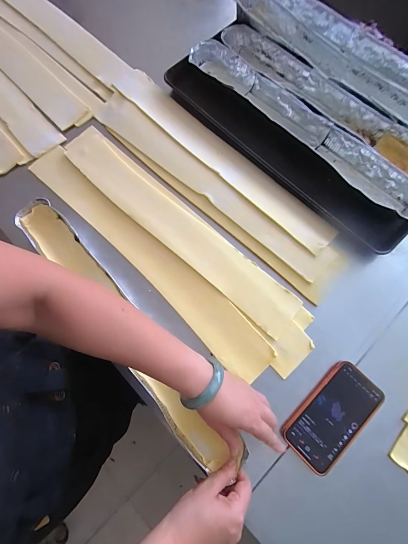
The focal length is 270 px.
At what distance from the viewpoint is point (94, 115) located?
61.0cm

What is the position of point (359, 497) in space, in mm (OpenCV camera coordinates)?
(238, 345, 413)

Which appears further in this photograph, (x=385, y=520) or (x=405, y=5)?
(x=405, y=5)

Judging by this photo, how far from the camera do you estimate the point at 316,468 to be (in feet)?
1.32

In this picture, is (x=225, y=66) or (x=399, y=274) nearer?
(x=399, y=274)

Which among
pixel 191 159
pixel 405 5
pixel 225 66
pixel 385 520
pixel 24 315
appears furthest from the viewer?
pixel 405 5

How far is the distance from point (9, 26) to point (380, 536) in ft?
4.25

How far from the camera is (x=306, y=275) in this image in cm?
48.1

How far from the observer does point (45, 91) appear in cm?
63.2

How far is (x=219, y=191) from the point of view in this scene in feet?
1.78

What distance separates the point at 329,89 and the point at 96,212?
558 mm

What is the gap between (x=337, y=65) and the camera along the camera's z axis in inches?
23.85

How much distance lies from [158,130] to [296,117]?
303mm

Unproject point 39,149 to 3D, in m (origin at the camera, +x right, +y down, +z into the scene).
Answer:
(-0.350, -0.260, 0.575)

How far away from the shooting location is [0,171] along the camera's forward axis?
1.873 feet

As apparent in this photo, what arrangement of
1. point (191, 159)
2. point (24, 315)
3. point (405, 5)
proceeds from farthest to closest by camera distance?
point (405, 5)
point (191, 159)
point (24, 315)

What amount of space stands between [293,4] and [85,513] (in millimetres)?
1751

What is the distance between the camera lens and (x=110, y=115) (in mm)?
615

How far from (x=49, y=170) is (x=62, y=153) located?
0.05 metres

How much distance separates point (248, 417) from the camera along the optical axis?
0.35 m

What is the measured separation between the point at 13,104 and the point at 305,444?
3.017 ft

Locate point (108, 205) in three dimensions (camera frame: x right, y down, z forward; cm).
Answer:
(-18.7, -13.2, 53.2)

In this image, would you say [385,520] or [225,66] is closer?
[385,520]
